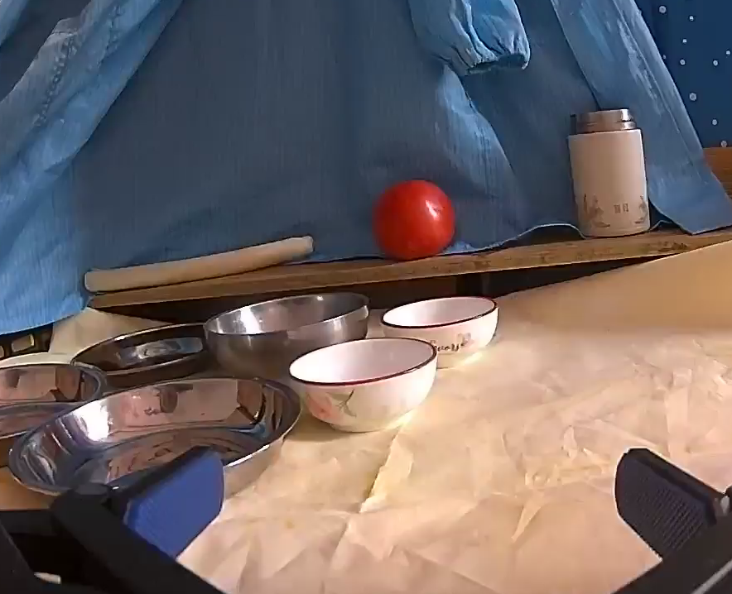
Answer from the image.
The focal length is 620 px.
What's farther from the viewpoint: pixel (54, 368) or pixel (392, 271)? -> Farther: pixel (392, 271)
what is distance of pixel (622, 326) to the camera -> Roughly 45.9 centimetres from the viewpoint.
Which is nearer to the camera, would you say: pixel (175, 365) or pixel (48, 303)? -> That's pixel (175, 365).
How far is pixel (622, 326) located from pixel (392, 271)? -> They're about 19.7 centimetres apart.
Depth reading at pixel (147, 279)? -> That's 58.4 centimetres.
